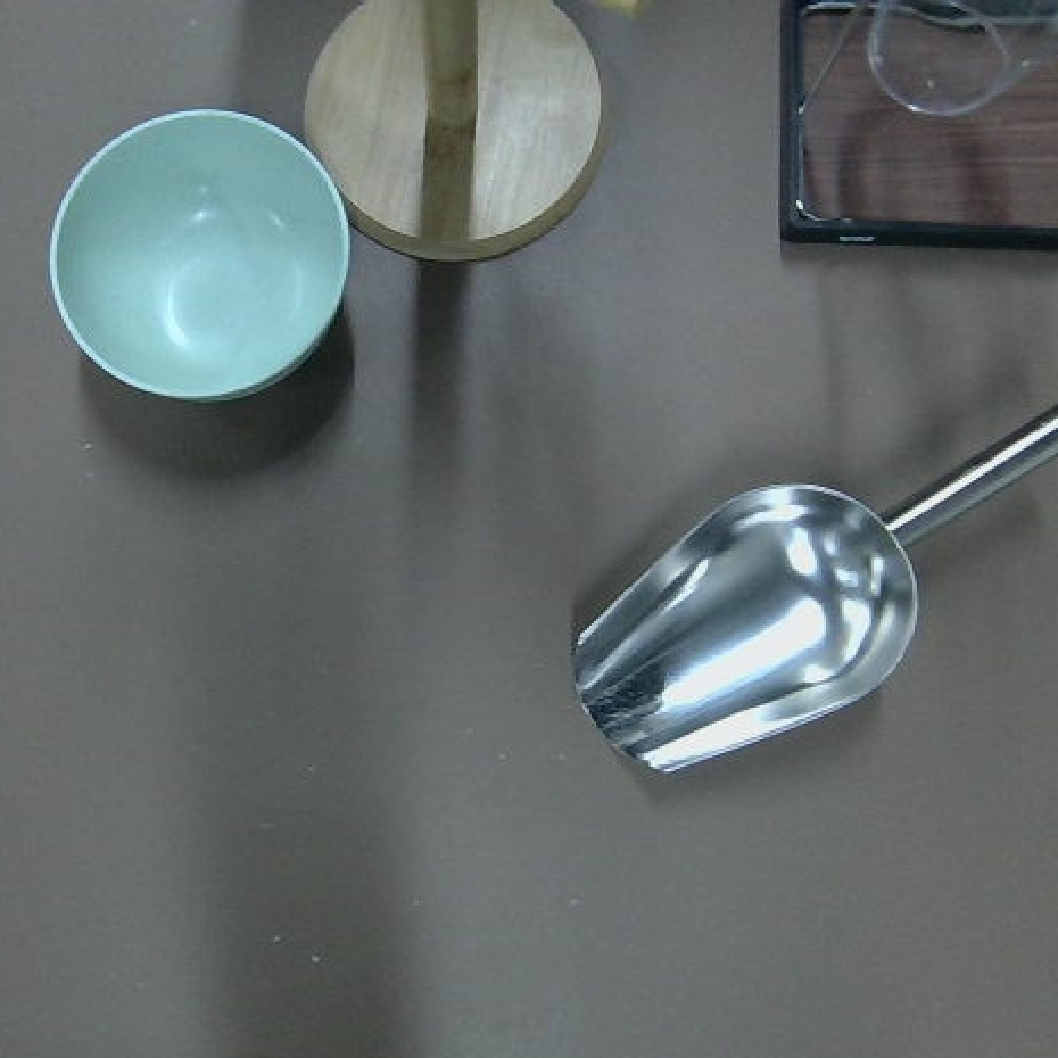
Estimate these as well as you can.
[request] Edge to edge, how wide is the pale green bowl @ (199, 244)? Report lengths in cm. Just the number.
[reply] 13.1
[request] Please tell me the depth of the pale green bowl @ (199, 244) as seen from the camera. Report lengths in cm. Just the number.
[reply] 51.5
